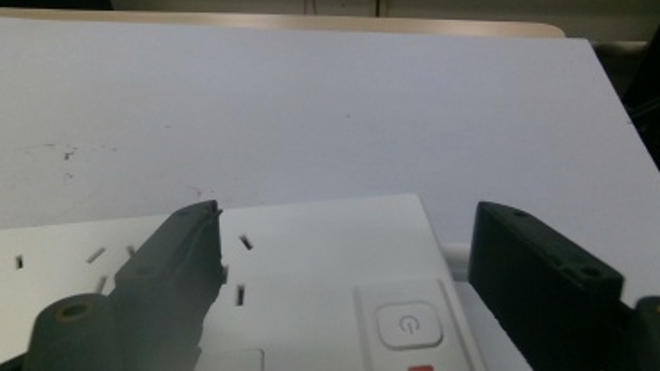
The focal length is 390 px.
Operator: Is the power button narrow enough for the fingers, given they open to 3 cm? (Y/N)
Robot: Y.
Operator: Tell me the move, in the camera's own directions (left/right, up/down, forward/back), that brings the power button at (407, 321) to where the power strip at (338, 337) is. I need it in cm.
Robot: left: 2.1, down: 0.5, back: 0.0
